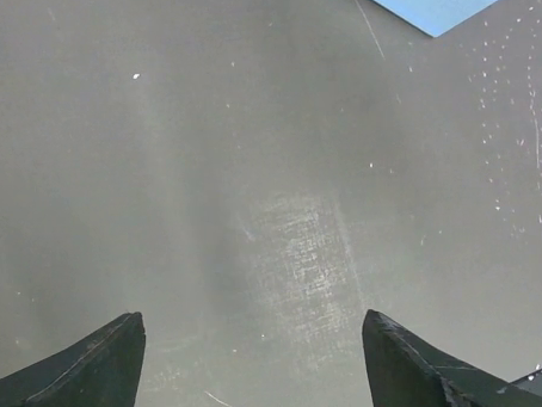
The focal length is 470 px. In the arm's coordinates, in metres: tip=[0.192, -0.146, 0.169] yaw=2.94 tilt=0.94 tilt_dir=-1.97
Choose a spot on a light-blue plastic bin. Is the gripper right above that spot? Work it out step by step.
Light-blue plastic bin: pixel (435, 4)
Going straight down, the gripper lands at: (190, 304)
Gap right in the image ≈ 0.156 m
Gap up in the image ≈ 0.199 m
Image right, in the arm's axes = (cos(yaw), sin(yaw)) = (cos(2.94), sin(2.94)) = (-0.980, 0.200)
Image up, in the arm's axes = (-sin(yaw), cos(yaw)) = (-0.200, -0.980)
Move = gap right × image right + gap up × image up = 0.156 × (-0.980, 0.200) + 0.199 × (-0.200, -0.980) = (-0.193, -0.164) m
New position = tip + move = (0.192, -0.146) + (-0.193, -0.164) = (-0.001, -0.310) m
Length of the move = √((-0.193)² + (-0.164)²) = 0.253 m
Lined up (within 0.02 m)? 0.253 ≥ 0.02, so no
